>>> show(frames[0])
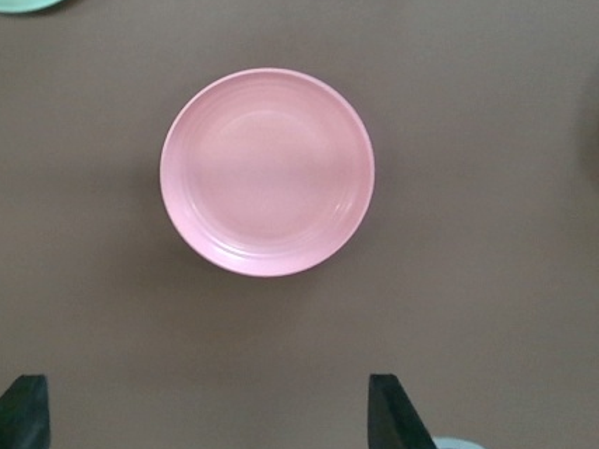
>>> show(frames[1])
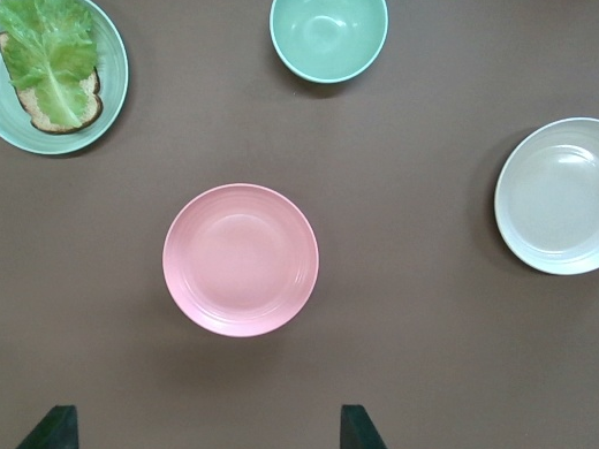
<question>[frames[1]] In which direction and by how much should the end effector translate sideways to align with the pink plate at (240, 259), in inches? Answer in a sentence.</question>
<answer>The lateral move that lines the hand up with the pink plate at (240, 259) is 0.5 inches to the right.</answer>
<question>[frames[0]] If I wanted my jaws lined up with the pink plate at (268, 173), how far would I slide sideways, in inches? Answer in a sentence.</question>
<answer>Centering the tool tip on the pink plate at (268, 173) calls for a sideways translation of 1.3 inches to the right.</answer>
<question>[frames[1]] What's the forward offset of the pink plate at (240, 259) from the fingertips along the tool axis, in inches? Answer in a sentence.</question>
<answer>The axial distance from the jaws to the pink plate at (240, 259) is 16.8 inches.</answer>
